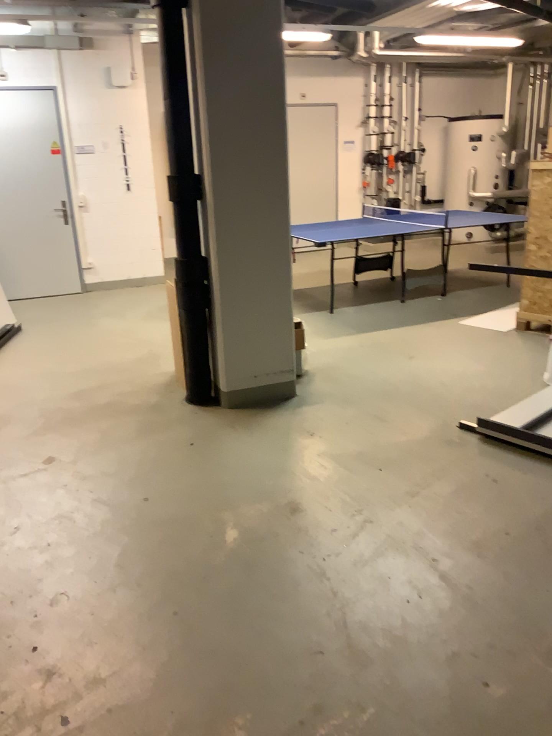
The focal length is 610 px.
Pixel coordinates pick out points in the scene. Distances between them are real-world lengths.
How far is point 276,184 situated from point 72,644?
2605 mm

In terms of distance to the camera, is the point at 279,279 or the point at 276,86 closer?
the point at 276,86

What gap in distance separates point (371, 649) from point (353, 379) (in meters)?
2.51

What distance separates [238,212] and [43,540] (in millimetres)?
2048

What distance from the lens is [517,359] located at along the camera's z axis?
4594 millimetres

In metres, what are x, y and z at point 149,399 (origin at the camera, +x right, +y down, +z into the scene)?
(-0.83, 0.26, 4.06)

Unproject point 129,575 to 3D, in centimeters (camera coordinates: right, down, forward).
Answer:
(-56, 83, 236)

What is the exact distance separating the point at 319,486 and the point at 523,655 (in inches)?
47.8

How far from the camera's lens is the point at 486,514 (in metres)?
2.66

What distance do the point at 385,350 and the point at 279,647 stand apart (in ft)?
10.8

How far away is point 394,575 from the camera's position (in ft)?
7.56

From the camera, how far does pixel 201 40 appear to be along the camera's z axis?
10.6 ft

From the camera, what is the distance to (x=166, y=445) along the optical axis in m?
3.41

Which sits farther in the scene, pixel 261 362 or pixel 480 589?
pixel 261 362

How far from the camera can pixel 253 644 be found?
6.56 ft

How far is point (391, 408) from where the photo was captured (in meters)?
3.81

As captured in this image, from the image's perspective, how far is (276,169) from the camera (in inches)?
140

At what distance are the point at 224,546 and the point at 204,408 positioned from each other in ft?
4.85

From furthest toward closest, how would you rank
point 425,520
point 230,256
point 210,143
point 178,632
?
point 230,256 > point 210,143 > point 425,520 > point 178,632

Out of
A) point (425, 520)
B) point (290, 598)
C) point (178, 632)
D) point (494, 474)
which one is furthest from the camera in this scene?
point (494, 474)

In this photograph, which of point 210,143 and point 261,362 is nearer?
point 210,143

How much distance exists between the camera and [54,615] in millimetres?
2164

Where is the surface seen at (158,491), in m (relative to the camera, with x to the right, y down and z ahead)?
(-0.56, 0.63, 2.94)
